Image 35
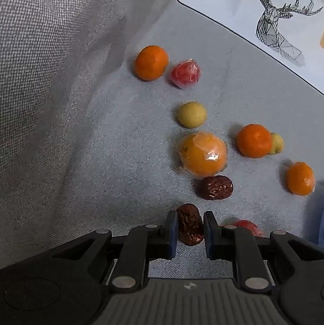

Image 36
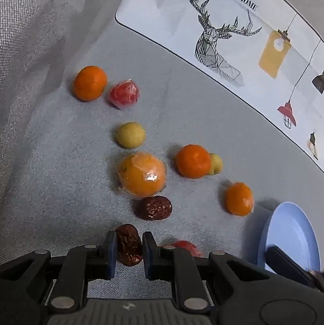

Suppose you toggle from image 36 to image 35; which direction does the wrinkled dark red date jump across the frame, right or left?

right

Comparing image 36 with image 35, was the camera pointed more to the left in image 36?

no

